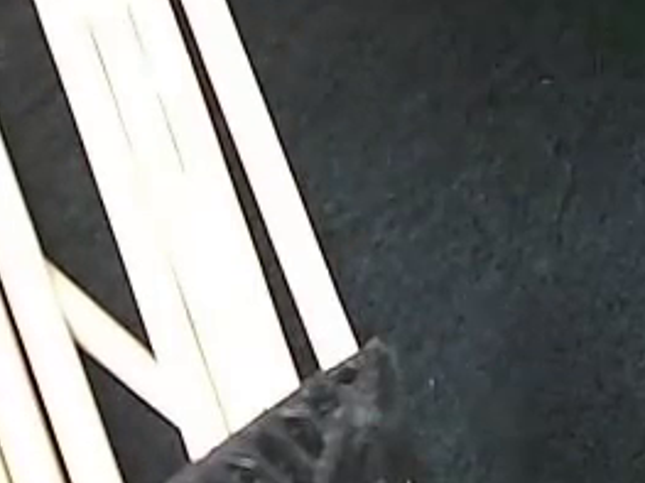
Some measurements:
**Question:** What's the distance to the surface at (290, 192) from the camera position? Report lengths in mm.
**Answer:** 161mm

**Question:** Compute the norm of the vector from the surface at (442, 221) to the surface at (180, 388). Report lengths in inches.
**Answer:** 1.7in

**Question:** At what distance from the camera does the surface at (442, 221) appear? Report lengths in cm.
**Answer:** 16.2cm

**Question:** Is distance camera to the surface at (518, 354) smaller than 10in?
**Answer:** yes

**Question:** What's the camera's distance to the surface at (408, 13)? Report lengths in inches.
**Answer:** 6.4in

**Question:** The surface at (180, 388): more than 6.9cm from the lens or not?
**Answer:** yes

